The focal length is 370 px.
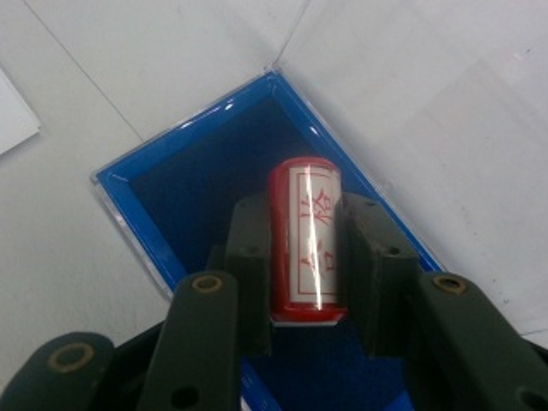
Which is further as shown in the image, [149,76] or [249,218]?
[149,76]

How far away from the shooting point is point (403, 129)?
6.68 inches

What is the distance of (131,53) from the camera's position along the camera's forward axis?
16.8 cm

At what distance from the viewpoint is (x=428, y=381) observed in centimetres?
6.6

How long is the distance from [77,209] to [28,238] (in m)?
0.02

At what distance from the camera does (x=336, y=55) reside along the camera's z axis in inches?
6.99

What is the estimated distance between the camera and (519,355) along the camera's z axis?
5.3 cm

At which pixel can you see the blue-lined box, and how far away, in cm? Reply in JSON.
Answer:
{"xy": [192, 196], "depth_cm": 13.6}

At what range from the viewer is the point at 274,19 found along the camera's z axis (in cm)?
18.1

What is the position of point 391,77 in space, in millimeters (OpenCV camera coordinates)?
(56, -61, 177)

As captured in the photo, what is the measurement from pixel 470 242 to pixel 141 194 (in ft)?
0.44

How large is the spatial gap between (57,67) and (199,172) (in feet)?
0.28

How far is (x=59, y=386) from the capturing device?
0.05m

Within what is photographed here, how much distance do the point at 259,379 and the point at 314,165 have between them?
7.3cm

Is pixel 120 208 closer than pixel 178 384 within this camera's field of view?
No

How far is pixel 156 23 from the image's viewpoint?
0.17m

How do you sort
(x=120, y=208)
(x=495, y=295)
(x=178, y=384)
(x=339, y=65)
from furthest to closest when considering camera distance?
(x=339, y=65) > (x=495, y=295) > (x=120, y=208) > (x=178, y=384)

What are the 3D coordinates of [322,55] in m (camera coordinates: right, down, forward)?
(0.023, -0.071, 0.177)
